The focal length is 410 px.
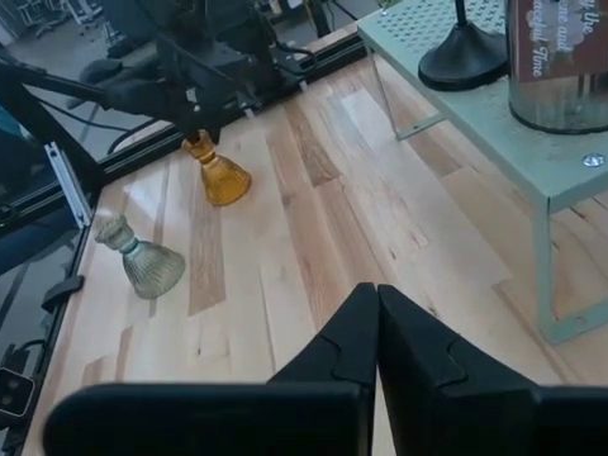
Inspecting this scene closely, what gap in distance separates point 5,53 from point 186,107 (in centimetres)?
32.0

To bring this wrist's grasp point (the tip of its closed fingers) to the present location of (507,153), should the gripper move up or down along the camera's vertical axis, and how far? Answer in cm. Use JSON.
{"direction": "up", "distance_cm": 5.9}

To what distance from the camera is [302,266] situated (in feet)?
1.416

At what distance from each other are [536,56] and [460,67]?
0.102 metres

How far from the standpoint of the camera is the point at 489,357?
0.207ft

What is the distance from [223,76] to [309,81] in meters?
0.301

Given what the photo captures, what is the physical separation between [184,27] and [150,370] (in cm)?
36.3

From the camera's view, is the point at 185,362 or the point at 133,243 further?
the point at 133,243

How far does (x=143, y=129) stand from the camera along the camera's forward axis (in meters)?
0.829

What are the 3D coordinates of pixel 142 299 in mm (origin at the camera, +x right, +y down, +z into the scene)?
(-190, 85, 503)

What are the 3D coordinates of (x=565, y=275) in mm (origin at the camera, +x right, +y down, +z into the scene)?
(206, 37, 306)

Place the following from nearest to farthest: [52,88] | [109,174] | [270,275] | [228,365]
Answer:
1. [228,365]
2. [270,275]
3. [52,88]
4. [109,174]

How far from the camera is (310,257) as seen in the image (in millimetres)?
435

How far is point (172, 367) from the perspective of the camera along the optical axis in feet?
1.347

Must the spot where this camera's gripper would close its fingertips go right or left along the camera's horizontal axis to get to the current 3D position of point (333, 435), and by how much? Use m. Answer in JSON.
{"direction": "left", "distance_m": 0.017}

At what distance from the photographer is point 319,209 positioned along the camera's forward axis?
483mm

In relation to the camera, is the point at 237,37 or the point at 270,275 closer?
the point at 270,275

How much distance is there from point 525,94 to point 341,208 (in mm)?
273

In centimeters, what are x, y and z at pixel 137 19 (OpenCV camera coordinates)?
(-17.4, -22.0, 44.8)

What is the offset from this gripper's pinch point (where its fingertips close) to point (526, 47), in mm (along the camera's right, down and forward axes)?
(77, -98, 63)

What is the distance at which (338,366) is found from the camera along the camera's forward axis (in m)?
0.063

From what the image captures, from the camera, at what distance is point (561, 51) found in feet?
0.542

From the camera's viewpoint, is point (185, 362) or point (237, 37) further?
point (237, 37)

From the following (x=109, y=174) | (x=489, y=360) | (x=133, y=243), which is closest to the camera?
(x=489, y=360)

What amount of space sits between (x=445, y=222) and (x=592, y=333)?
0.520 ft

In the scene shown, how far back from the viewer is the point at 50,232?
793mm

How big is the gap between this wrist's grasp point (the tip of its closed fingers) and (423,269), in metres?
0.273
